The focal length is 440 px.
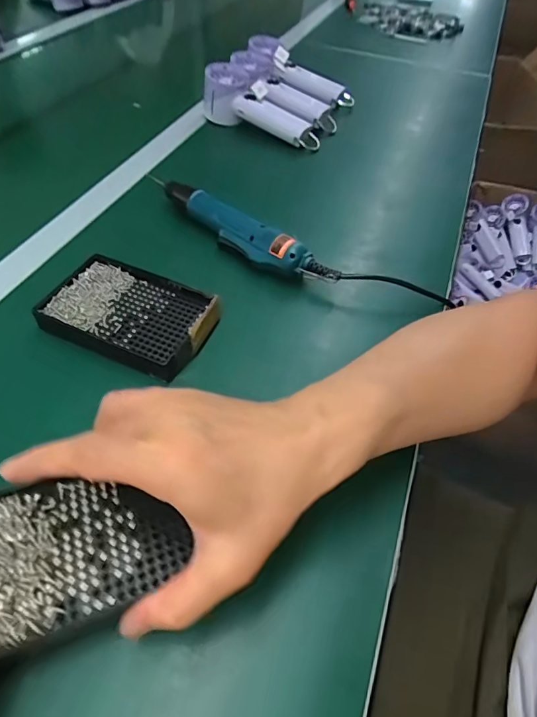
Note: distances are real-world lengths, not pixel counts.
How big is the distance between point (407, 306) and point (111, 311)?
284 mm

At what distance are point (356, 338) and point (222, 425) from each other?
267mm

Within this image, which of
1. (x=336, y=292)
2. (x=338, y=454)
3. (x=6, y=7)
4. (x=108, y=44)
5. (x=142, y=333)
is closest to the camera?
(x=338, y=454)

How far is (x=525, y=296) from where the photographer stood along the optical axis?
34.4 cm

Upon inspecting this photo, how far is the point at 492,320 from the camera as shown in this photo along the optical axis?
0.331 metres

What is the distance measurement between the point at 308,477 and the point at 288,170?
0.579 meters

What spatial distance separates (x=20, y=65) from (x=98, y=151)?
0.982 feet

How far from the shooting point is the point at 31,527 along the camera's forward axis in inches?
9.87

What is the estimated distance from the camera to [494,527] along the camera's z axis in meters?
0.453

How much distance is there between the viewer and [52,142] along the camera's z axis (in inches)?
51.19

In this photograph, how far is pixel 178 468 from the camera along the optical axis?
207 mm

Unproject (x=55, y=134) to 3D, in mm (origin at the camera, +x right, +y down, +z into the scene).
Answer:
(-629, -661, 1290)

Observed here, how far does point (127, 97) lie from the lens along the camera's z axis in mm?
1276

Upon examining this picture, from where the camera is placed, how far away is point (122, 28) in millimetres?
1133

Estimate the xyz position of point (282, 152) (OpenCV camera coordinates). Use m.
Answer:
(0.021, -0.310, 0.653)

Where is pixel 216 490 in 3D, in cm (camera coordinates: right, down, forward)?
(-2.5, 6.4, 21.3)

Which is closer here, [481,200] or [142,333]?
[142,333]

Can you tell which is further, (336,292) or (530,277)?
(530,277)

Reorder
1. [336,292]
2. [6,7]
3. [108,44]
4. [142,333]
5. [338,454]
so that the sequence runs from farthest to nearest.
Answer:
1. [108,44]
2. [6,7]
3. [336,292]
4. [142,333]
5. [338,454]

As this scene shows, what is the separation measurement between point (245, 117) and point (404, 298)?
392 mm

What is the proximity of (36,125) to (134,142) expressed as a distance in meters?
0.284

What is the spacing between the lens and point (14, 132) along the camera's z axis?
1227 millimetres

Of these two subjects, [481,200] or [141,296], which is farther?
[481,200]
